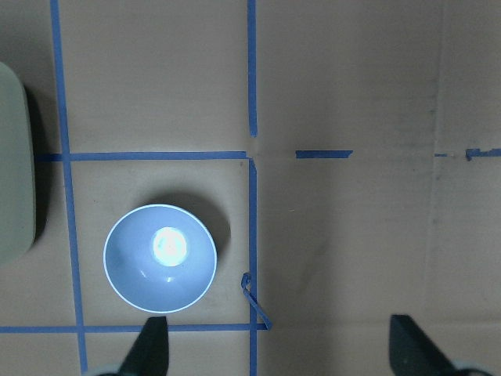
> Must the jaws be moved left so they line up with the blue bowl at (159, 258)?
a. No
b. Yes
b.
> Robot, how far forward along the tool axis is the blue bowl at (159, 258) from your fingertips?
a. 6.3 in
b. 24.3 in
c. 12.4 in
c.
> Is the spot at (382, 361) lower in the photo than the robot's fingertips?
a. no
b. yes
b.
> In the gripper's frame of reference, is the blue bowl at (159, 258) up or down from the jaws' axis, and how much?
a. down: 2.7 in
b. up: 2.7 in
a.
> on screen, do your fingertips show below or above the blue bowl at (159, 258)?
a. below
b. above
a.
